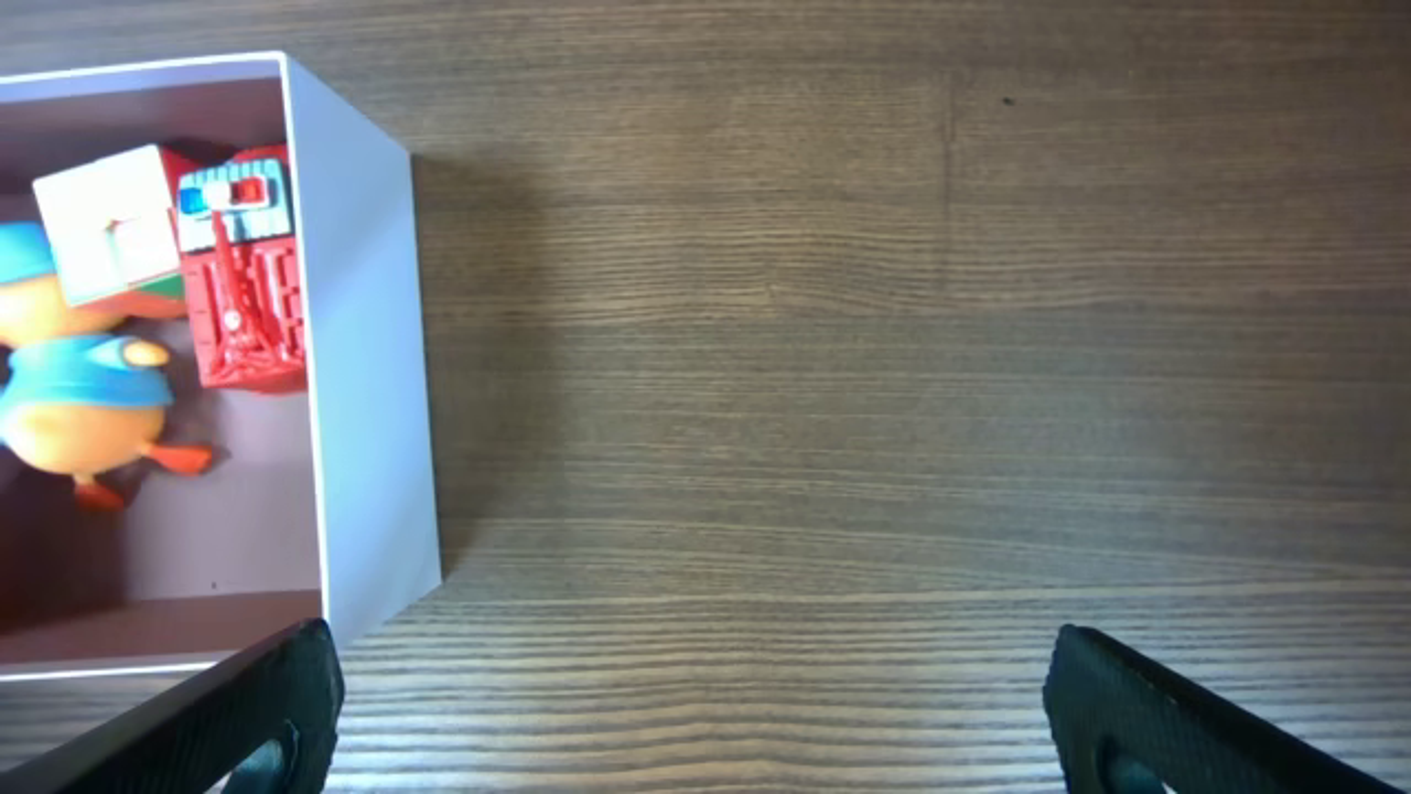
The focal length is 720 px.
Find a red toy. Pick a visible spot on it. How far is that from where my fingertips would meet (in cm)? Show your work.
Where the fingertips would meet: pixel (697, 657), depth: about 9.5 cm
Red toy: pixel (232, 199), depth: about 24.0 cm
Forward = object depth - fingertip depth = 24.0 - 9.5 = 14.5 cm
Right of the fingertips: about -15.7 cm
Down from the fingertips: about -10.1 cm
Distance = sqrt(forward^2 + right^2 + down^2) = sqrt(14.5^2 + (-15.7)^2 + (-10.1)^2) = 23.6 cm
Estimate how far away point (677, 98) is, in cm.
30.9
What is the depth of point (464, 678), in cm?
30.8
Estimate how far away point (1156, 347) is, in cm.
30.2
